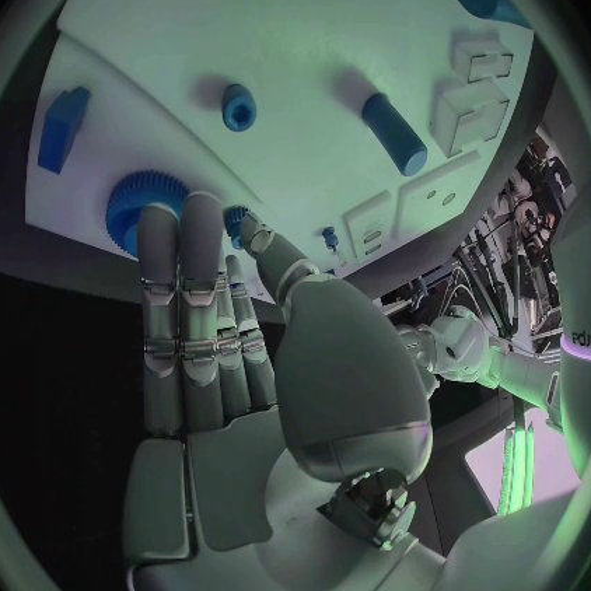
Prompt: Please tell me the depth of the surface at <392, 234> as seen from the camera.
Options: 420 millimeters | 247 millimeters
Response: 247 millimeters

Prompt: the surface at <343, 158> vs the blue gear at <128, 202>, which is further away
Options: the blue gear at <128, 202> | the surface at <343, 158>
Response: the surface at <343, 158>

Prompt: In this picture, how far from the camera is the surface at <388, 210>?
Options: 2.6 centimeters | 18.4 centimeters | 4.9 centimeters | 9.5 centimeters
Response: 18.4 centimeters

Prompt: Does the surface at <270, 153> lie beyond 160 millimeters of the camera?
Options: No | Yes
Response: No

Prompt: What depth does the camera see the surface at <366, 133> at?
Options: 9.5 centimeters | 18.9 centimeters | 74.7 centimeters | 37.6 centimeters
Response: 9.5 centimeters

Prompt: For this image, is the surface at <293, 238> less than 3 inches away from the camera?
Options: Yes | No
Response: No

